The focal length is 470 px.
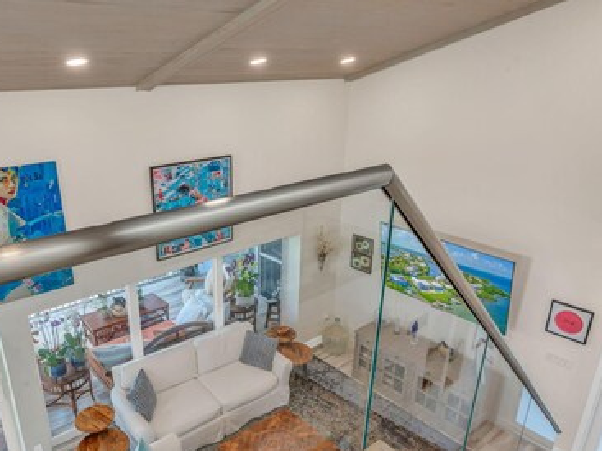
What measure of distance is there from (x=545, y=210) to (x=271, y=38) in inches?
123

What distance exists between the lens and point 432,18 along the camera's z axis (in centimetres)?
433

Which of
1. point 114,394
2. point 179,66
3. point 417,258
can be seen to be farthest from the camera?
point 114,394

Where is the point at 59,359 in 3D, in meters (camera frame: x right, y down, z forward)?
(-2.57, 1.43, 4.65)

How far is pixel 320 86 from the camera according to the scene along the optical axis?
235 inches

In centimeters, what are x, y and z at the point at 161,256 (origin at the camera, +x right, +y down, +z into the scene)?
(-148, 33, 481)

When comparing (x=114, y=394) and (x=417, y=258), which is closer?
(x=417, y=258)

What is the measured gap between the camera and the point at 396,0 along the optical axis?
11.6 feet

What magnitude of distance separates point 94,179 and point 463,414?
11.6ft

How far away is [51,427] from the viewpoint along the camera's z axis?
4693 mm

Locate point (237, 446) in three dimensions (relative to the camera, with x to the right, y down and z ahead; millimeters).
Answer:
(-622, 2117, 4369)

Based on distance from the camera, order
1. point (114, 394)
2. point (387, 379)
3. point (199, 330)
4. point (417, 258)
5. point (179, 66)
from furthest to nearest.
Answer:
point (199, 330), point (114, 394), point (179, 66), point (387, 379), point (417, 258)

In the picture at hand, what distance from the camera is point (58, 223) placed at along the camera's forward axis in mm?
3983

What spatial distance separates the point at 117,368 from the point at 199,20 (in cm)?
358

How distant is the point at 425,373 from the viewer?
9.82 feet

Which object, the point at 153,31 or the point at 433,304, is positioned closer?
the point at 433,304

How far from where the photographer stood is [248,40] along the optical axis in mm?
3500

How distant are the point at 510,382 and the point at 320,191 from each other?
11.6ft

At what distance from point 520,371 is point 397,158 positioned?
3689mm

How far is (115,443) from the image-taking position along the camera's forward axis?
10.5 ft

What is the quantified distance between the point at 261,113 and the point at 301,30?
78.7 inches

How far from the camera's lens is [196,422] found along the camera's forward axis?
4.61 metres

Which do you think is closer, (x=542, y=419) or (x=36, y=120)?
(x=36, y=120)
